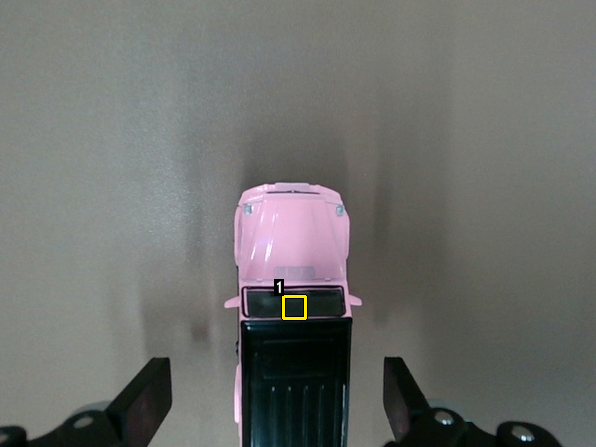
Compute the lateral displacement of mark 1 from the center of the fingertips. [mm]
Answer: 8 mm right
